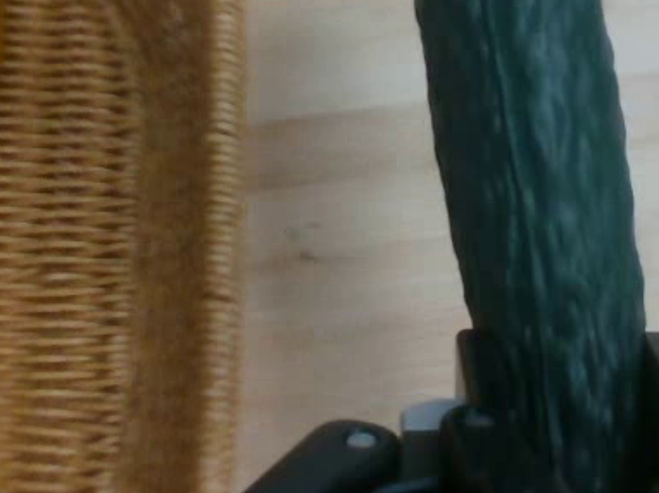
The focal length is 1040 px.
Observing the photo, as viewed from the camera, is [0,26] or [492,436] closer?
[492,436]

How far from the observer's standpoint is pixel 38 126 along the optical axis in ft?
1.164

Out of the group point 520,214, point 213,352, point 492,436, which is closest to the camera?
point 492,436

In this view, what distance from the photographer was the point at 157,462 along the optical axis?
0.327 meters

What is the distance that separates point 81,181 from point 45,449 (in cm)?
8.6

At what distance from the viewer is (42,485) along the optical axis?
0.335 metres

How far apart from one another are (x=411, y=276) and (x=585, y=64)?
7.31 inches

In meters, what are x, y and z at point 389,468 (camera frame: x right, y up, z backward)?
(0.008, -0.028, -0.134)

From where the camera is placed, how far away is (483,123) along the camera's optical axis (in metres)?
0.161

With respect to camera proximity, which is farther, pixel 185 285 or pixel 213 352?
pixel 185 285

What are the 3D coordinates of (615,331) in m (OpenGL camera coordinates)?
(0.044, -0.013, -0.160)

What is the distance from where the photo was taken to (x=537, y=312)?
0.517 feet

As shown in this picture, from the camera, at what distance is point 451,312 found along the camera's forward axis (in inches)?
13.38

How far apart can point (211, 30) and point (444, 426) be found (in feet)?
0.560

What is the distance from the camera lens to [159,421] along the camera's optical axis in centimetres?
32.9

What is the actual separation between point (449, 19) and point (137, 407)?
0.206 m

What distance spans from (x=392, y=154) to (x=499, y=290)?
194 mm

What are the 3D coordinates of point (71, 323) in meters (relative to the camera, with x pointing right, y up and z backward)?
(-0.082, -0.024, -0.343)

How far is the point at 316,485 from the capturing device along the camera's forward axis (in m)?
0.124

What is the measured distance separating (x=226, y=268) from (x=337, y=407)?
0.087 meters

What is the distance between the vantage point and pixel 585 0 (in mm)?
164

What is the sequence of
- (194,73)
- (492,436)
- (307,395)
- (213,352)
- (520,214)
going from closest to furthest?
(492,436), (520,214), (213,352), (194,73), (307,395)

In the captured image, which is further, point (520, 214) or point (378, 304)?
point (378, 304)
